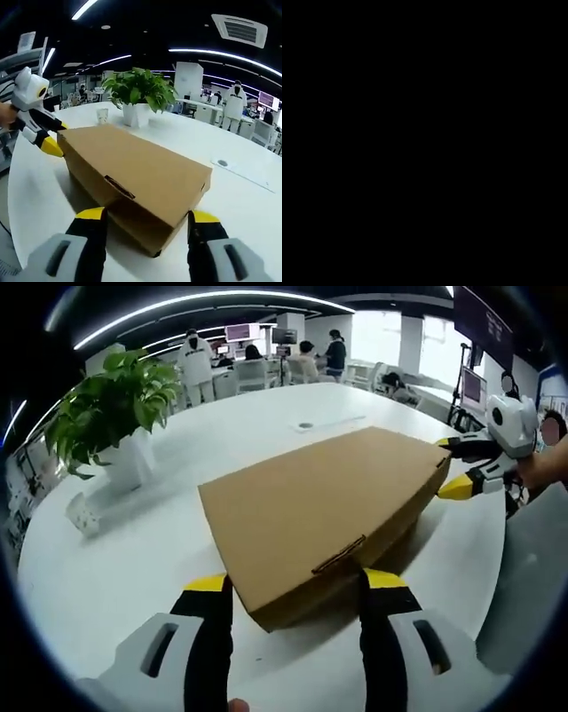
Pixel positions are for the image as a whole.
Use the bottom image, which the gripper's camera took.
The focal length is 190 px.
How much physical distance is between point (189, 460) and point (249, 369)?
2.471 m

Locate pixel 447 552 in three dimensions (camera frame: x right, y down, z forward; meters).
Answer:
(0.243, 0.093, 0.207)

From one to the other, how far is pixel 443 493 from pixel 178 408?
12.015 feet

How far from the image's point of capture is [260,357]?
2.187 metres

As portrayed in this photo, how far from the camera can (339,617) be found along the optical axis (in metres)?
0.167

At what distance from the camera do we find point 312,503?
0.131 meters

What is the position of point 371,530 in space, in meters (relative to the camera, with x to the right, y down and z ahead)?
(0.048, 0.023, 0.106)

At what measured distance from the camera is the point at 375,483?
0.476 ft

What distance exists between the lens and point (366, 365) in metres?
3.769

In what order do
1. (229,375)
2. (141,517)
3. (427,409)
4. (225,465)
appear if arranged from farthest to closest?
(229,375) > (427,409) > (225,465) > (141,517)

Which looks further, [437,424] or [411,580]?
[437,424]

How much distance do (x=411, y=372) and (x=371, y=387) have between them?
2.934 meters

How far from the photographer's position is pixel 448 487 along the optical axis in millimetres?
164

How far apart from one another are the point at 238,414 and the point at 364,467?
0.574m

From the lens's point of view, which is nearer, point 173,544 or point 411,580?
point 411,580

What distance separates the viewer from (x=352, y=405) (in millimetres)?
698

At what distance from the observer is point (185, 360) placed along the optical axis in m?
1.738
